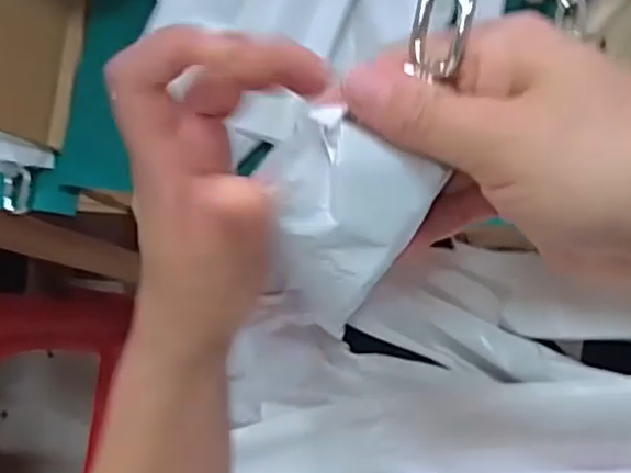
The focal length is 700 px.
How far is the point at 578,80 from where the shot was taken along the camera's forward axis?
178mm

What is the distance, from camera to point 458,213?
0.752ft

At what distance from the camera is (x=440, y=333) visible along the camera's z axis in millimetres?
506

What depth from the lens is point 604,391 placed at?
0.433 meters

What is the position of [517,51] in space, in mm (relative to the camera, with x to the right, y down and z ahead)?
(57, -52, 186)

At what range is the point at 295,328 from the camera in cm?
58.3

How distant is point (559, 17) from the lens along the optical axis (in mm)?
373

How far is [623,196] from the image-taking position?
167 millimetres

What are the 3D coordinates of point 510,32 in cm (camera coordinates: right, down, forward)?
(5.6, -5.8, 19.1)

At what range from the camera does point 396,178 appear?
0.210 meters

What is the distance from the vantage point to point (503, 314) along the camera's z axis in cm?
48.5

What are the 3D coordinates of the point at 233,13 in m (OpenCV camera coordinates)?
(-0.042, -0.121, 0.384)
